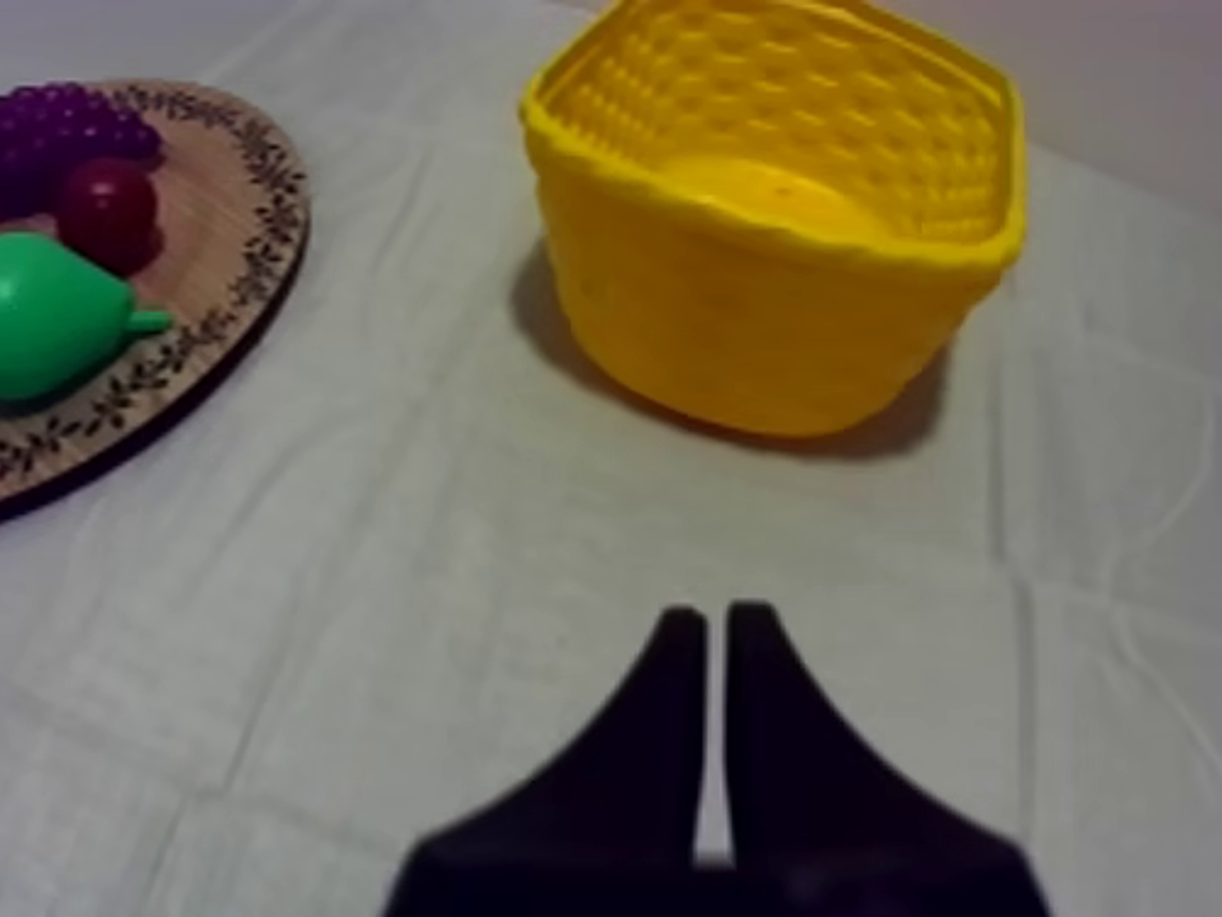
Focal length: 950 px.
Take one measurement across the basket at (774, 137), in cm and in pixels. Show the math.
Actual size ≈ 17.0 cm
Edges: (545, 218), (1023, 218)
Apparent size = 1023 - 545 = 478 px
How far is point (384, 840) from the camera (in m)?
0.230
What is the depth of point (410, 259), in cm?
38.2
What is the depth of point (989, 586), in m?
0.342
